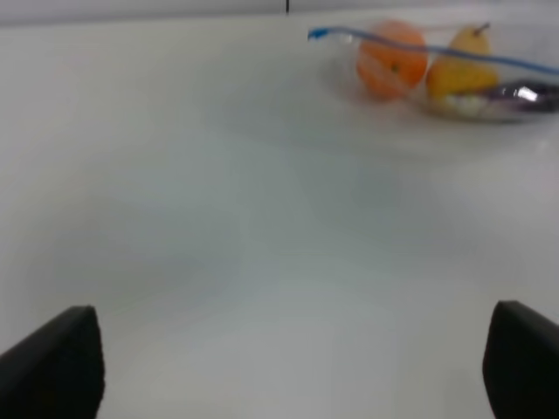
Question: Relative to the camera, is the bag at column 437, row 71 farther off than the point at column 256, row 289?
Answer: yes

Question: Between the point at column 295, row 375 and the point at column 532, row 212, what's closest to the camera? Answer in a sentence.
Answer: It's the point at column 295, row 375.

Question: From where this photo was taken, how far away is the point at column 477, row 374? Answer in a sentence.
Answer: The depth is 0.335 meters.

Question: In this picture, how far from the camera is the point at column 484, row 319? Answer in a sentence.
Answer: I'd say 0.362 meters.

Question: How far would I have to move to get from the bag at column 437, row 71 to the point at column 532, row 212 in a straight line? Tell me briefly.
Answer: Approximately 0.161 meters.

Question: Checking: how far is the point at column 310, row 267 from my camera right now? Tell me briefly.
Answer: Looks like 0.391 meters.

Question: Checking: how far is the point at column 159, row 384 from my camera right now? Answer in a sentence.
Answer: The camera is 0.331 meters from the point at column 159, row 384.

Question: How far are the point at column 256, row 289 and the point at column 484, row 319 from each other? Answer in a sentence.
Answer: That's roughly 0.157 meters.

